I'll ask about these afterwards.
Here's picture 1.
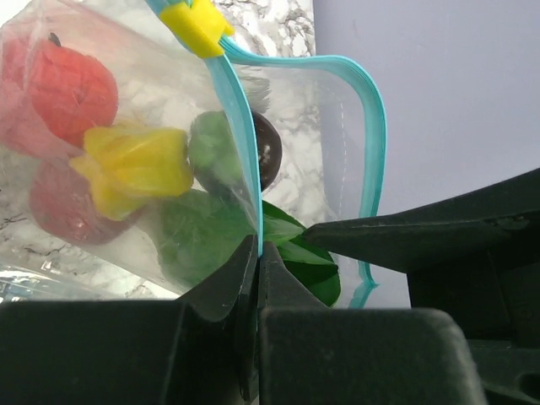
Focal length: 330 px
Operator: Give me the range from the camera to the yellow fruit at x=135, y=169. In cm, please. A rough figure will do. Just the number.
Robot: 21
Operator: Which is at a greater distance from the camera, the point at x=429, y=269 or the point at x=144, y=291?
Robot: point at x=144, y=291
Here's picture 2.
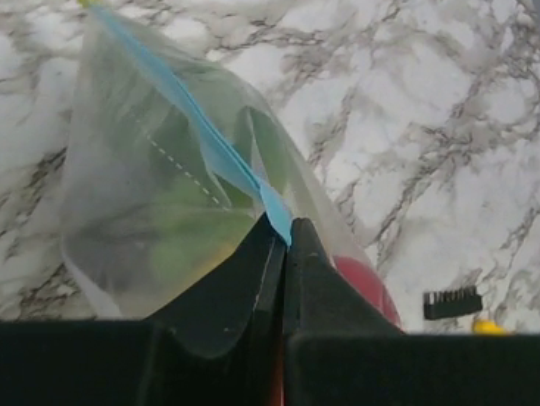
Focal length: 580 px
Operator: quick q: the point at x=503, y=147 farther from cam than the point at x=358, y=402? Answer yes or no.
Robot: yes
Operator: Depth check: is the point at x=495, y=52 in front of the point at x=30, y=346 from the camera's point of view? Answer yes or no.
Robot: no
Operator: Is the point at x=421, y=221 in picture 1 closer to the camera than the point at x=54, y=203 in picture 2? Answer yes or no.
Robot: yes
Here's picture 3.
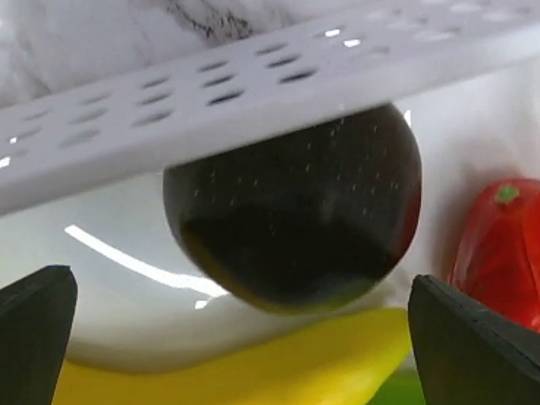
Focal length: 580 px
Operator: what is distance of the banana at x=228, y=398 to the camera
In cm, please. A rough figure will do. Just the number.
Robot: 18
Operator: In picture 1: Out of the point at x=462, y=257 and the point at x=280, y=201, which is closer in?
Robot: point at x=462, y=257
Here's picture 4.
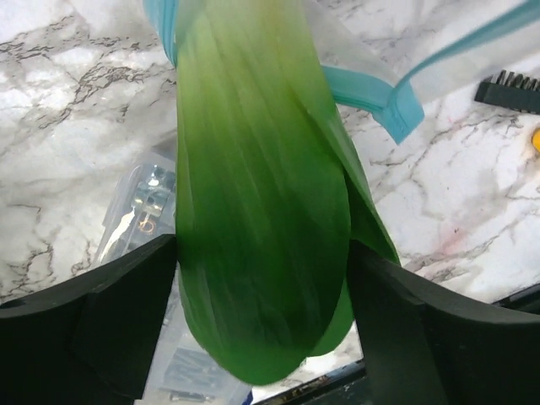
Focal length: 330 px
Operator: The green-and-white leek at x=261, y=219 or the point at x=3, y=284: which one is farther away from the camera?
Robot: point at x=3, y=284
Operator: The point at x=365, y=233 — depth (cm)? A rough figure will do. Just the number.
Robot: 13
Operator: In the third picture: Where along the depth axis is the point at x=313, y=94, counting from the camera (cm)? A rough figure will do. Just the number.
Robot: 9
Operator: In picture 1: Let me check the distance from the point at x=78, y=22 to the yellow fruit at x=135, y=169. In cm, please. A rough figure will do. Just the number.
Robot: 19
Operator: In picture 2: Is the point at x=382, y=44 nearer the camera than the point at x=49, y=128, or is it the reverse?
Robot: point at x=49, y=128
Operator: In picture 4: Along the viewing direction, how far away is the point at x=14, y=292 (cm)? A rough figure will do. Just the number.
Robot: 22
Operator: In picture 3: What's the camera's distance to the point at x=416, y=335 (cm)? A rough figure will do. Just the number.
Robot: 14
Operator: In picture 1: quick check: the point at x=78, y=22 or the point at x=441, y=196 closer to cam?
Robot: point at x=78, y=22
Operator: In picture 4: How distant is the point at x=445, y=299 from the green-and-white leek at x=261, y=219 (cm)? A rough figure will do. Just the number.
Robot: 6
